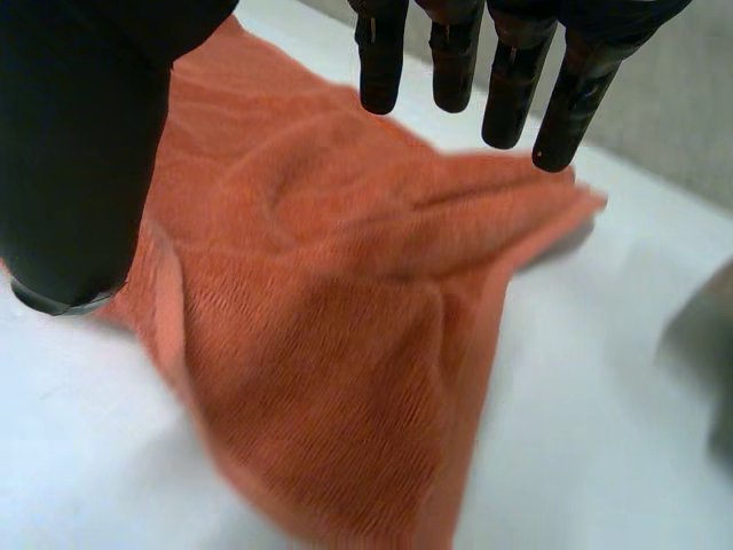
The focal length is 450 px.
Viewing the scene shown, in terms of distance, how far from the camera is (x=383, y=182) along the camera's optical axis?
0.333 metres

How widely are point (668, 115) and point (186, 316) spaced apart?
59.1cm

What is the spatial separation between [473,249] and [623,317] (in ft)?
0.390

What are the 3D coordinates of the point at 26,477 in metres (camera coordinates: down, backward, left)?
(0.068, -0.147, 0.110)

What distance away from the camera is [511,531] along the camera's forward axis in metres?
0.180

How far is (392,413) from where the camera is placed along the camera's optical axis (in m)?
0.202

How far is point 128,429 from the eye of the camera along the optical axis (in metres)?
0.167

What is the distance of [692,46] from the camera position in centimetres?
49.6

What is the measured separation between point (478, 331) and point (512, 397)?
3.9cm

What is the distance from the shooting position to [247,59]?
0.460 meters

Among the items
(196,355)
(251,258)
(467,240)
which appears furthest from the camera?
(467,240)

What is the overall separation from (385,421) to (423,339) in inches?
1.97

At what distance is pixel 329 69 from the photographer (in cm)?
52.7

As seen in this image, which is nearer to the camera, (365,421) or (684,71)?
(365,421)

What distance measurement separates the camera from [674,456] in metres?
0.232

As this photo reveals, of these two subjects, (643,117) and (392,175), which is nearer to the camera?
(392,175)

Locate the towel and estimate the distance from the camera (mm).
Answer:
[333,298], 238 mm

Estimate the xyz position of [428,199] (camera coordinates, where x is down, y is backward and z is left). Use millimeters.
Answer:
(-52, -329, -48)
